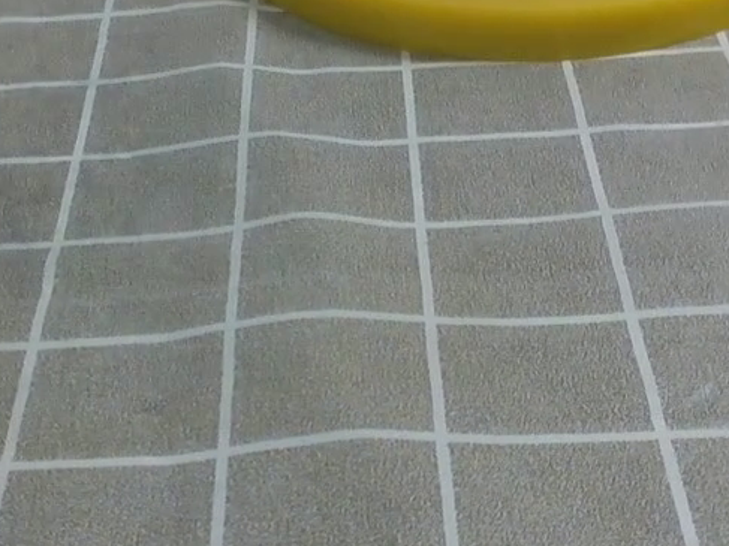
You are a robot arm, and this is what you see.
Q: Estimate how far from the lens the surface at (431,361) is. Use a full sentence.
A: Measured from the camera, the surface at (431,361) is 12.5 inches away.
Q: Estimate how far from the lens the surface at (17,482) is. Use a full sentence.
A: Measured from the camera, the surface at (17,482) is 11.6 inches away.
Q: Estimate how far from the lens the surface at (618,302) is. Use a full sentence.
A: Measured from the camera, the surface at (618,302) is 13.1 inches away.
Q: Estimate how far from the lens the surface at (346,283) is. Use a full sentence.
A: Measured from the camera, the surface at (346,283) is 13.4 inches away.
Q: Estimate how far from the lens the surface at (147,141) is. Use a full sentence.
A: Measured from the camera, the surface at (147,141) is 15.7 inches away.
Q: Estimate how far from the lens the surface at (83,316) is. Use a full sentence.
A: Measured from the camera, the surface at (83,316) is 13.3 inches away.
